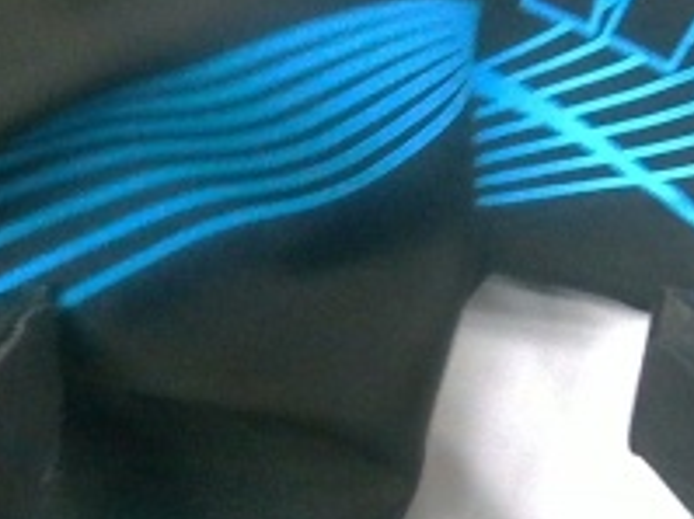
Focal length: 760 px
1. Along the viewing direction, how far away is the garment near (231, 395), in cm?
9.6
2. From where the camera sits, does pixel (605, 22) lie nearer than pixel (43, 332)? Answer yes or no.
no
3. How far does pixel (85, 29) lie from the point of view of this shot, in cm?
8.3
